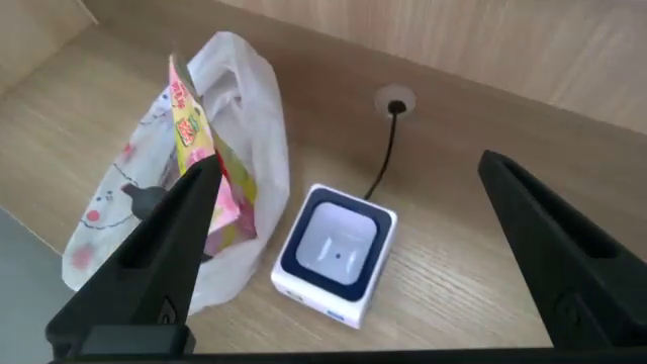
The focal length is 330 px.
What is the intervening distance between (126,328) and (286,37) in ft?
1.90

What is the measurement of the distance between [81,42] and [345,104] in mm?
528

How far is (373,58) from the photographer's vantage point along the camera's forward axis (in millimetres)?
526

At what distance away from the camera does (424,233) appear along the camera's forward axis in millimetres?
380

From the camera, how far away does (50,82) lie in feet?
1.91

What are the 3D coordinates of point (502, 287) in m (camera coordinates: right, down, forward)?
(0.188, 0.110, 0.344)

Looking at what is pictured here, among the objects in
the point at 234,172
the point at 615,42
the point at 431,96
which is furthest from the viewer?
the point at 431,96

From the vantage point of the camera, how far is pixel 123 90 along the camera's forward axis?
0.55m

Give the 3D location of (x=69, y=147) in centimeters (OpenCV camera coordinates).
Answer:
(-38.7, -5.4, 50.2)

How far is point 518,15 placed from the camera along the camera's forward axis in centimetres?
37.4

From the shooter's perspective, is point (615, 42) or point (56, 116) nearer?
point (615, 42)

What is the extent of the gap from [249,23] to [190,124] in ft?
1.38

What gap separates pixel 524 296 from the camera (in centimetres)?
33.8

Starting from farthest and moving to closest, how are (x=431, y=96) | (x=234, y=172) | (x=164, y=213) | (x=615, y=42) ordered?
(x=431, y=96) → (x=615, y=42) → (x=234, y=172) → (x=164, y=213)

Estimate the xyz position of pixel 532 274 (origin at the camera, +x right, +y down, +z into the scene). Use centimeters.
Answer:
(5.9, 2.6, 9.3)

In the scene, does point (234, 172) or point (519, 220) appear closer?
point (519, 220)

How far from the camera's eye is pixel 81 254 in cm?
32.6

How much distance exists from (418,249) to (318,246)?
4.87 inches

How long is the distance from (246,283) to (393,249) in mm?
167

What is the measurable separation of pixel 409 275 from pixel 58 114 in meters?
0.60

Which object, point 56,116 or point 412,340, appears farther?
point 56,116

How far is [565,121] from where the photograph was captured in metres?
0.44

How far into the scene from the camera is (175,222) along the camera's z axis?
0.304 ft
